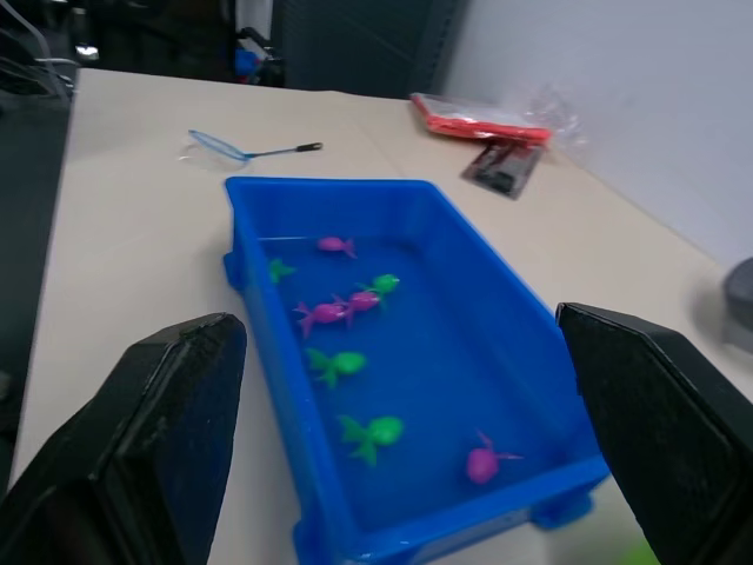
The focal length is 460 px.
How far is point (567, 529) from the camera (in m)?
0.265
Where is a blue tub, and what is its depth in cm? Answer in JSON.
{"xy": [464, 350], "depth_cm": 34.7}
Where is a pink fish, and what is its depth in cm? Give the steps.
Pixel: (325, 312)
Opposite edges: (299, 322), (335, 303)
Apparent span = sqrt((335 - 299)^2 + (322 - 303)^2) = 41 px
Actual span: about 3.0 cm
Distance from the camera = focal length * actual span / apparent span = 460 * 3.0 / 41 = 33.7 cm
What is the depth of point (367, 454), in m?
0.266
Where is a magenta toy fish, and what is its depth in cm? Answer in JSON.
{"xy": [482, 465], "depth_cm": 27.0}
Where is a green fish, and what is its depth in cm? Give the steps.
Pixel: (382, 430)
Opposite edges: (342, 440), (395, 441)
Apparent span = sqrt((395 - 342)^2 + (441 - 440)^2) = 53 px
Actual span: about 3.1 cm
Distance from the camera = focal length * actual span / apparent span = 460 * 3.1 / 53 = 26.9 cm
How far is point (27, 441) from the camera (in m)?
0.247
